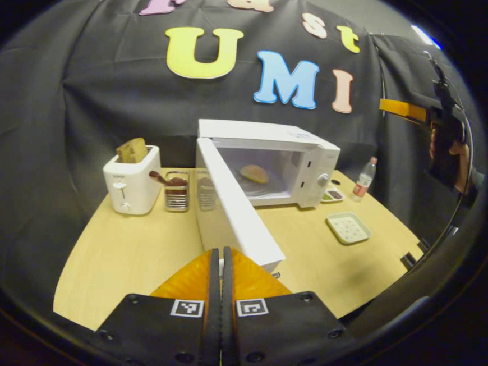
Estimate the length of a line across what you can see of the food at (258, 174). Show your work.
Actual size ≈ 11.3 cm
Edges: (241, 167), (268, 178)
Apparent size = √((268 − 241)² + (178 − 167)²) = 29 px
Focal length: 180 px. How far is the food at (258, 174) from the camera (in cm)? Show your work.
Depth = focal length × actual size / apparent size = 180 × 11.3 / 29 = 70.1 cm
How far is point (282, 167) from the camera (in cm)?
68.1
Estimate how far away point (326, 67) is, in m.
0.71
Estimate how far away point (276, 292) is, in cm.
7.4
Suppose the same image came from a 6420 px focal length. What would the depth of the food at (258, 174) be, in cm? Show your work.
Depth = focal length × actual size / apparent size = 6420 × 11.3 / 29 = 2501.6 cm
